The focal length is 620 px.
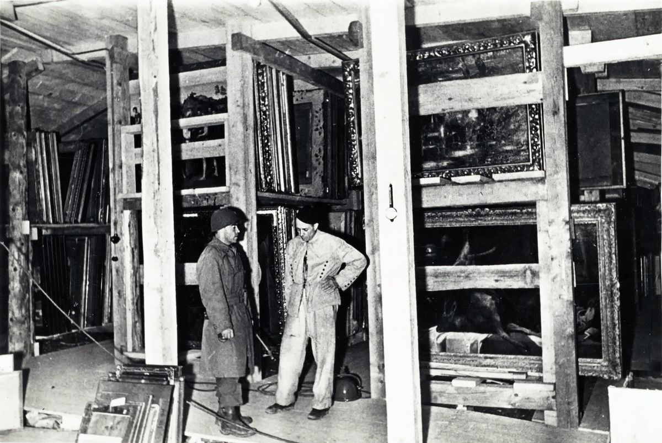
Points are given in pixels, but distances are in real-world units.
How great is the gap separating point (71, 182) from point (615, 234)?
253 inches

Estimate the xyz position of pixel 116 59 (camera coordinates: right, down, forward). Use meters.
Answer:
(-2.47, -1.87, 7.14)

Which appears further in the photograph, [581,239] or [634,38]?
[581,239]

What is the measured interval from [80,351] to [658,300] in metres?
11.2

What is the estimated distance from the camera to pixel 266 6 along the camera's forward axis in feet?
18.8

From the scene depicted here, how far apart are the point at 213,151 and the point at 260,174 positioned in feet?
2.26

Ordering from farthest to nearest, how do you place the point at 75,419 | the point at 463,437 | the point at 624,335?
1. the point at 624,335
2. the point at 75,419
3. the point at 463,437

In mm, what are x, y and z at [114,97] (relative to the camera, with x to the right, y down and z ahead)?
(-2524, -1447, 7211)

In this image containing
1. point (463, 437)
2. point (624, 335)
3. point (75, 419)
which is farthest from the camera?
point (624, 335)

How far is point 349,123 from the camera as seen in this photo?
598 centimetres

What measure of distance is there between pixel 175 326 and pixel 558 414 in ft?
10.1

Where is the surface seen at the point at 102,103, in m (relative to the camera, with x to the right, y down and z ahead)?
(-3.29, -1.70, 8.91)

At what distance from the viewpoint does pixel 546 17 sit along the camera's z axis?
4.87m

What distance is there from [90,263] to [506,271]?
5.59 m

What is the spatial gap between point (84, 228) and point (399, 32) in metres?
5.84

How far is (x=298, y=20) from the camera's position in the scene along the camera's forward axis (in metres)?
5.93

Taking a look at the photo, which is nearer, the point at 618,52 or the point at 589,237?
the point at 618,52

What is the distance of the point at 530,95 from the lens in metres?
4.98

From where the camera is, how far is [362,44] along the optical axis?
18.0 ft

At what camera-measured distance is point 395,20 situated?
3730mm

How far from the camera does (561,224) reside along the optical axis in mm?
4820

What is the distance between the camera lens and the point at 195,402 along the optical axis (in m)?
5.21

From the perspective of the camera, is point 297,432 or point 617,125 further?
point 617,125
